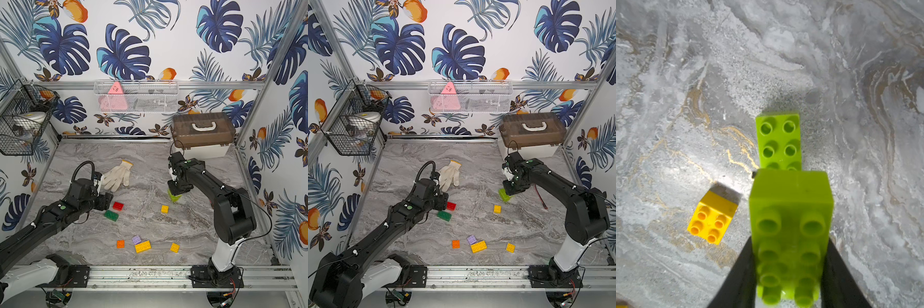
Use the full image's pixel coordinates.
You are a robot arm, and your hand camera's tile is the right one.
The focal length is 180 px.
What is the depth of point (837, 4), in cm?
13.9
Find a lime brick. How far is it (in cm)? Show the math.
Position in the image: (790, 209)
Endpoints: (751, 233), (828, 240)
Size in pixels = sqrt((828 - 751)^2 + (240 - 233)^2) = 77 px
True size: about 3.2 cm
Depth = focal length * true size / size in pixels = 180 * 3.2 / 77 = 7.5 cm
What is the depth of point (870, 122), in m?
0.160
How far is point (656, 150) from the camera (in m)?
0.164
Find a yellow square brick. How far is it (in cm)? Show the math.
Position in the image: (711, 219)
Endpoints: (695, 210), (728, 226)
Size in pixels = sqrt((728 - 695)^2 + (226 - 210)^2) = 37 px
True size: about 3.1 cm
Depth = focal length * true size / size in pixels = 180 * 3.1 / 37 = 15.1 cm
